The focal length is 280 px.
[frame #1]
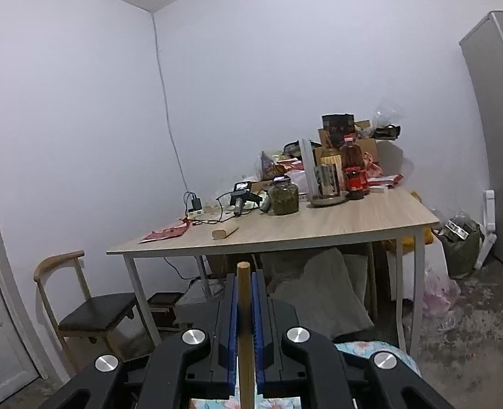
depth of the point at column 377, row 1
Around 1.64 meters
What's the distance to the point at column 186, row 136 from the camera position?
Around 2.40 meters
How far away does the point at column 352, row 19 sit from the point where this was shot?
Around 1.75 meters
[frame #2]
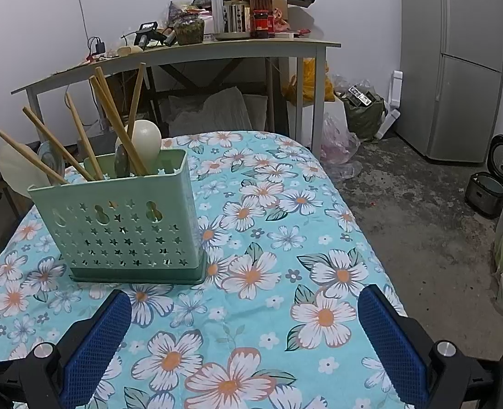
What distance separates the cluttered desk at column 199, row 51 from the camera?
Around 0.76 meters
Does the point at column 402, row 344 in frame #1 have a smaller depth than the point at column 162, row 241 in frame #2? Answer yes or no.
No
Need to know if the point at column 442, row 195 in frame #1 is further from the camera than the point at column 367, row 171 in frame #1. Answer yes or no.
Yes
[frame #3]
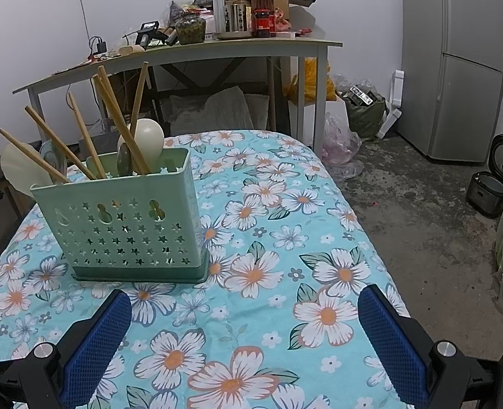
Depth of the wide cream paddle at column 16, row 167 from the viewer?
Around 0.24 meters
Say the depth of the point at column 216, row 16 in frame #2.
Around 1.10 meters
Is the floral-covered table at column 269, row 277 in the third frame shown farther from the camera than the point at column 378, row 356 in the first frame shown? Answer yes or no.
Yes
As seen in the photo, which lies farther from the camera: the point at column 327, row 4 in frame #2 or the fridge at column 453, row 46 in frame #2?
The point at column 327, row 4 in frame #2
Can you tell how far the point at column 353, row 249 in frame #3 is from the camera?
Around 0.34 meters
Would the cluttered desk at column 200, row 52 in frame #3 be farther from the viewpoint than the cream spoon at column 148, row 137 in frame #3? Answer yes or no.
Yes
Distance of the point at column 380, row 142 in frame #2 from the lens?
Around 1.94 meters
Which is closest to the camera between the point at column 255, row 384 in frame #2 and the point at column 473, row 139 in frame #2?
The point at column 255, row 384 in frame #2
